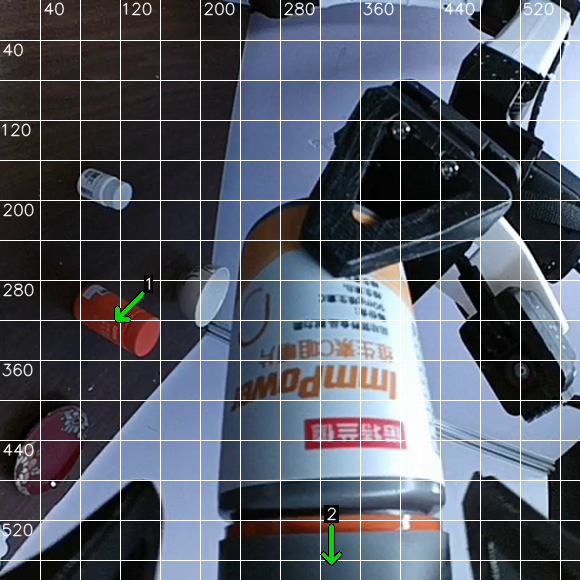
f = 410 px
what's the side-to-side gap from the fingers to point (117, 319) 22.2 cm left
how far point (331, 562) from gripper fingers 3.2 cm
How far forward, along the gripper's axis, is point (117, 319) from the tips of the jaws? 32.5 cm
